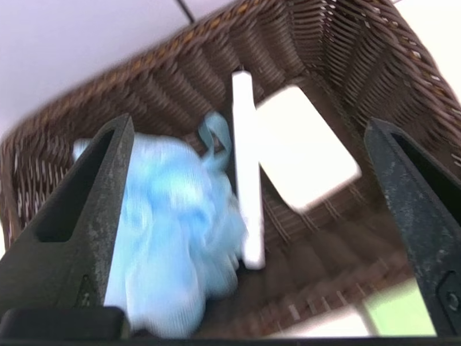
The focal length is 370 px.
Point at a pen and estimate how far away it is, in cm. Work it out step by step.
Position in the image: (247, 170)
Edge pixels: (241, 70), (254, 269)
Size in the image = sqrt((254 - 241)**2 + (269 - 70)**2) = 199 px
True size ~ 15.5 cm
Distance from the camera = focal length * true size / size in the image = 370 * 15.5 / 199 = 28.8 cm
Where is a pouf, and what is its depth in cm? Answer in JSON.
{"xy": [174, 230], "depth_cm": 21.9}
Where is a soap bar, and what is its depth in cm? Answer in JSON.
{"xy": [303, 148], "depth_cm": 27.9}
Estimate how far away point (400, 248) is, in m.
0.199
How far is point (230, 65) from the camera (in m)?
0.294
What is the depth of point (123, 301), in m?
0.204
